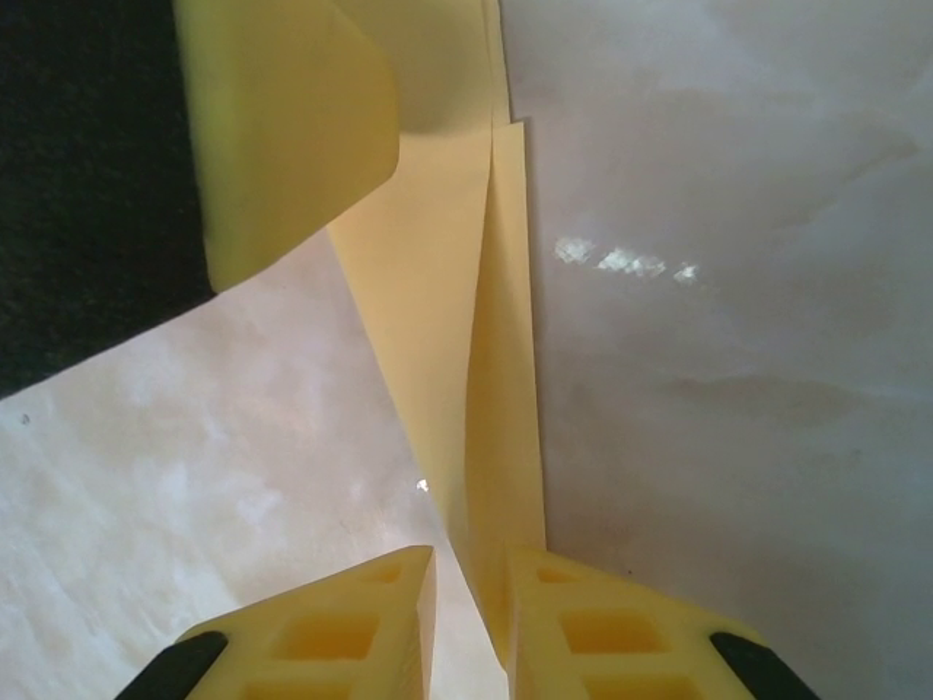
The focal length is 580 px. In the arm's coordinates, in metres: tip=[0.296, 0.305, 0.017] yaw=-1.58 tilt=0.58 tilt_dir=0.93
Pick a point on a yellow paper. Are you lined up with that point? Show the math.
Yellow paper: pixel (481, 366)
Spot straight below the gripper: (489, 555)
Offset right in the picture ≈ 0.000 m
Offset up in the picture ≈ 0.033 m
Picture right, in the arm's axes = (cos(yaw), sin(yaw)) = (cos(-1.58), sin(-1.58)) = (-0.009, -1.000)
Picture up, in the arm's axes = (-sin(yaw), cos(yaw)) = (1.000, -0.009)
Move = offset right × picture right + offset up × picture up = 0.000 × (-0.009, -1.000) + 0.033 × (1.000, -0.009) = (0.033, 0.000) m
Target = tip + move = (0.296, 0.305) + (0.033, 0.000) = (0.329, 0.305) m
Length of the move = √(0.033² + 0.000²) = 0.033 m
Lined up (within 0.02 m)? 0.033 ≥ 0.02, so no
